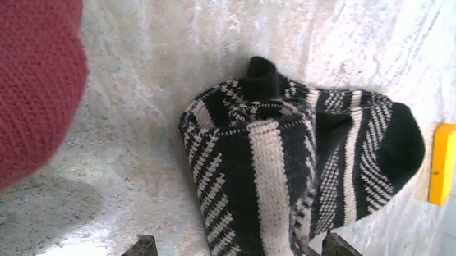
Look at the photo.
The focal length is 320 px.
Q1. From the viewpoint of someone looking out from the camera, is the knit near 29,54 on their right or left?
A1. Left

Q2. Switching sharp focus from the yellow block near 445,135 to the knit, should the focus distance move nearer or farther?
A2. Nearer

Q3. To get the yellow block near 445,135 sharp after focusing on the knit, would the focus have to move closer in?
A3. No

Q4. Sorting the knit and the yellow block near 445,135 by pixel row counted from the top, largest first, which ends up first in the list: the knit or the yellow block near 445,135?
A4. The yellow block

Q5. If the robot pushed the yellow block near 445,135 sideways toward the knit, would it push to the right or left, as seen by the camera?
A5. Left

